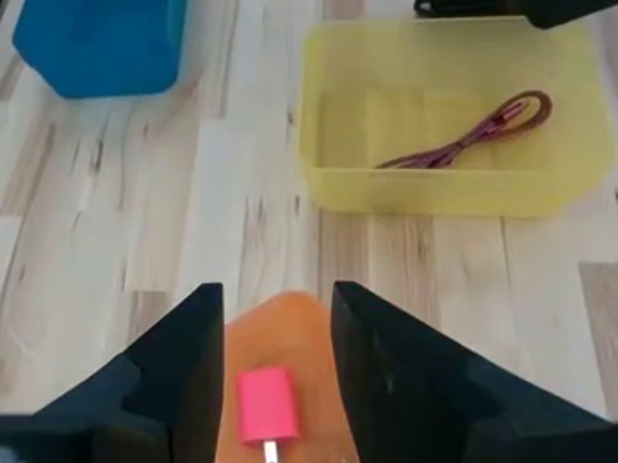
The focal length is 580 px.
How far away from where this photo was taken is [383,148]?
44.2cm

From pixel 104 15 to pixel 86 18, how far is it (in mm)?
18

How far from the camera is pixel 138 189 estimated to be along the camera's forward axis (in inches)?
17.11

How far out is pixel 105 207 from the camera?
429mm

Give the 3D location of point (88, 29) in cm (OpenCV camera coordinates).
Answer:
(-20.8, -19.1, 51.5)

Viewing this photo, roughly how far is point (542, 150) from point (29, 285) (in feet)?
1.26

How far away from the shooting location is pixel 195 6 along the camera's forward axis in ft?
1.72

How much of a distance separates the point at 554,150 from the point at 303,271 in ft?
0.66

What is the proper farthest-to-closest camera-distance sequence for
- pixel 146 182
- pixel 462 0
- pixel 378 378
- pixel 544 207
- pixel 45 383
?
pixel 462 0
pixel 146 182
pixel 544 207
pixel 45 383
pixel 378 378

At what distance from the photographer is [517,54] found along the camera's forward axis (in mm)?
427

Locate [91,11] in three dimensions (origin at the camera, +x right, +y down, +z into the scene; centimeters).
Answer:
(-20.9, -21.3, 52.5)

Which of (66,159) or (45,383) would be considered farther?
(66,159)

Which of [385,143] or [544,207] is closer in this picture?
[544,207]

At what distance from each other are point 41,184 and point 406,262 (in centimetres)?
28.8

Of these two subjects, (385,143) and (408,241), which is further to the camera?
(385,143)

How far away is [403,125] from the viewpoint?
451 mm

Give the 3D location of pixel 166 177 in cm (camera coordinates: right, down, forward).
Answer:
(-11.1, -4.2, 43.9)

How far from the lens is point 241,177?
437 millimetres

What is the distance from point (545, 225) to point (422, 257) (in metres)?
0.09

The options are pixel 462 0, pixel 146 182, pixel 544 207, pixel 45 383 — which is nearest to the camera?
pixel 45 383

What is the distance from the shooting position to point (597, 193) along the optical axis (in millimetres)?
421

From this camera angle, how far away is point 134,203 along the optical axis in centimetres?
42.9

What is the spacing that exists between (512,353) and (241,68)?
0.991 feet
